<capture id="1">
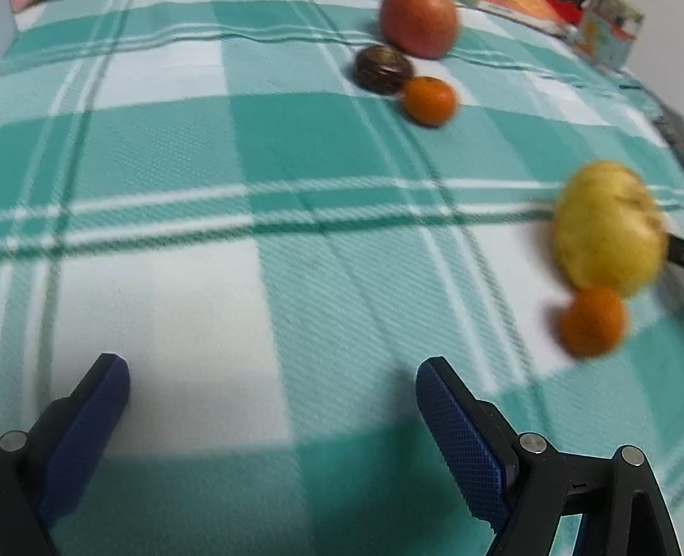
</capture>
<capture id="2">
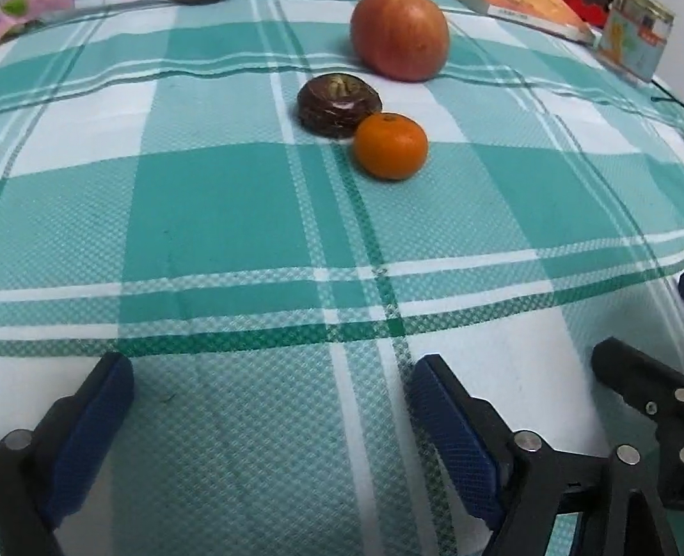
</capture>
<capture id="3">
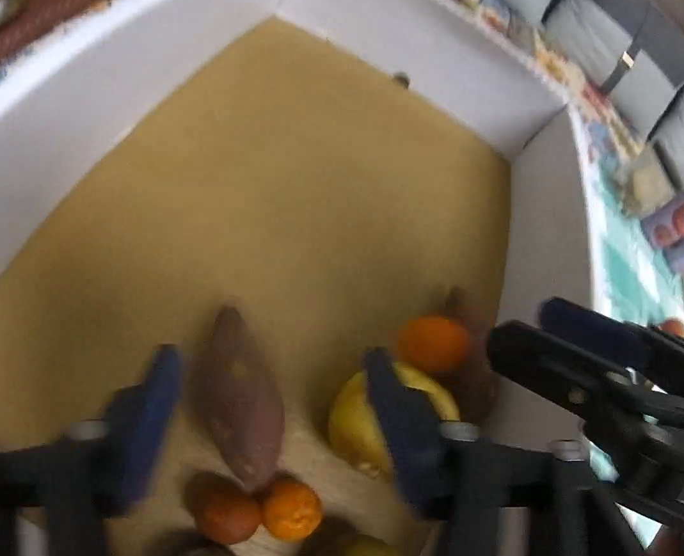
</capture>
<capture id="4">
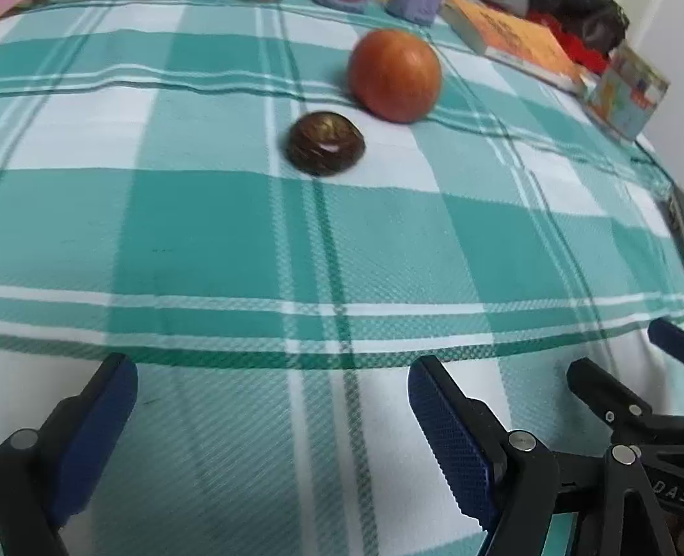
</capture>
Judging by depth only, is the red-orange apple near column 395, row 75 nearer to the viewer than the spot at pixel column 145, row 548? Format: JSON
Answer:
{"answer": false}
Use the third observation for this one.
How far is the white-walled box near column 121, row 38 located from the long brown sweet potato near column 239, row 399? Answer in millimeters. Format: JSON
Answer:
{"answer_mm": 184}
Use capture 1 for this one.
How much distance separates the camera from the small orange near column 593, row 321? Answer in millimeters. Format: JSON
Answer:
{"answer_mm": 137}
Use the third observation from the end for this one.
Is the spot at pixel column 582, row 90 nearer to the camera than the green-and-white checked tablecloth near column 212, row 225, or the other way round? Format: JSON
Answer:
{"answer": "green-and-white checked tablecloth near column 212, row 225"}
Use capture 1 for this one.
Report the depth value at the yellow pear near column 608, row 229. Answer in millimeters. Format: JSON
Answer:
{"answer_mm": 142}
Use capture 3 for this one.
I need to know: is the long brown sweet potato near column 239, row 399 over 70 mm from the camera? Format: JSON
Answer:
{"answer": true}
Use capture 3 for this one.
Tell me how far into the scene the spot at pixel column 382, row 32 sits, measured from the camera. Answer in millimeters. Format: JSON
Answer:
{"answer_mm": 320}
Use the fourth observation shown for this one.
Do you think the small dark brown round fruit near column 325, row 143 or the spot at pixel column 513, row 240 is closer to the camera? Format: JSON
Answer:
{"answer": "small dark brown round fruit near column 325, row 143"}
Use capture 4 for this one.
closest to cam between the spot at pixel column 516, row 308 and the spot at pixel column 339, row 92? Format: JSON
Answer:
{"answer": "spot at pixel column 516, row 308"}
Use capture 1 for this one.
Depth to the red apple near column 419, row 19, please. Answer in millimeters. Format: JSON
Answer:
{"answer_mm": 245}
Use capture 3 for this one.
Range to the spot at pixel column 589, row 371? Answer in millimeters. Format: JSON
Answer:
{"answer_mm": 101}
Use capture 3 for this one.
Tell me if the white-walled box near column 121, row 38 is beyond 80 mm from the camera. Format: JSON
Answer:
{"answer": true}
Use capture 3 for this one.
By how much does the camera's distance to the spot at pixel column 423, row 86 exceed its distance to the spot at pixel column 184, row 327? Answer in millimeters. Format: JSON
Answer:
{"answer_mm": 158}
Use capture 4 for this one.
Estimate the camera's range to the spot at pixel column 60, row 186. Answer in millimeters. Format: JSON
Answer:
{"answer_mm": 153}
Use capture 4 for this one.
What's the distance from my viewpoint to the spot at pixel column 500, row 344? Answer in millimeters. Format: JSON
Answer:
{"answer_mm": 182}
